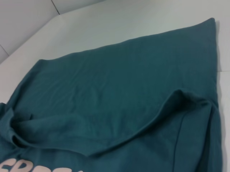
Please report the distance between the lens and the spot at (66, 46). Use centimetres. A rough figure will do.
75 centimetres
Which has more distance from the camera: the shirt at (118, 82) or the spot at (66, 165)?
the shirt at (118, 82)
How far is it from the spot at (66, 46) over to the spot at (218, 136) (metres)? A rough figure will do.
0.59 metres
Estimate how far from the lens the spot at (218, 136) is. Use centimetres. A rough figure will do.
27 centimetres
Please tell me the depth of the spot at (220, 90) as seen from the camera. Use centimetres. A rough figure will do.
33 centimetres
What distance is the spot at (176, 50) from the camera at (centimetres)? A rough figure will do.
46 centimetres
